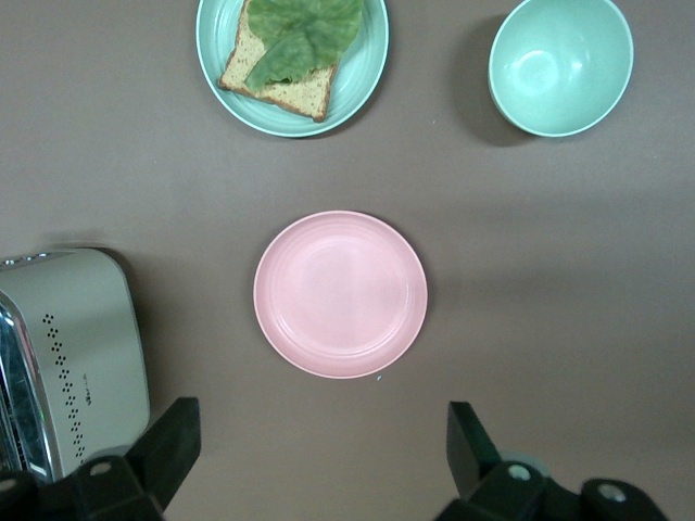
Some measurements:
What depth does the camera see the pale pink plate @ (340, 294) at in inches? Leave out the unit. 19.8
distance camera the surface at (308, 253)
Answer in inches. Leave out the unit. 19.4
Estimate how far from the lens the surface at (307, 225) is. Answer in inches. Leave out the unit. 18.9
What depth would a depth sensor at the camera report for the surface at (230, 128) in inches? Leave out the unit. 18.6
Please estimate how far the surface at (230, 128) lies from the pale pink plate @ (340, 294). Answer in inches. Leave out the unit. 8.9
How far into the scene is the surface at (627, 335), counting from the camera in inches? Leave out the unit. 19.9
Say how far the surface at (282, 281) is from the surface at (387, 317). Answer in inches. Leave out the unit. 5.2
